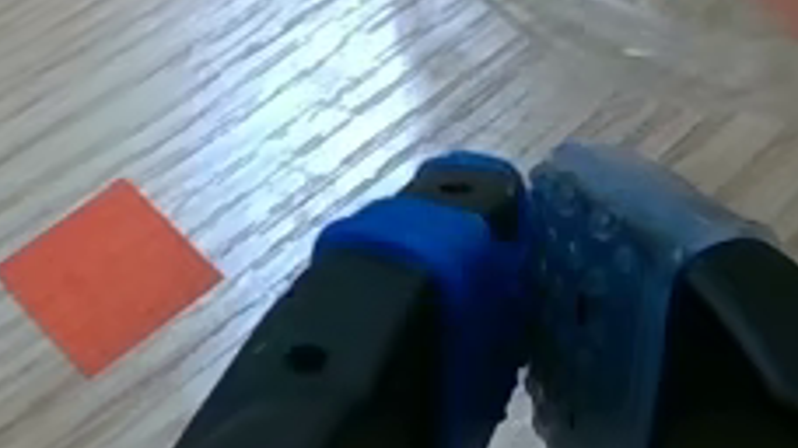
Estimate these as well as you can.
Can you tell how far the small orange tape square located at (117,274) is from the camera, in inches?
That's 6.5 inches.

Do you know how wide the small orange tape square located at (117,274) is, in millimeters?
Around 19 millimeters across.

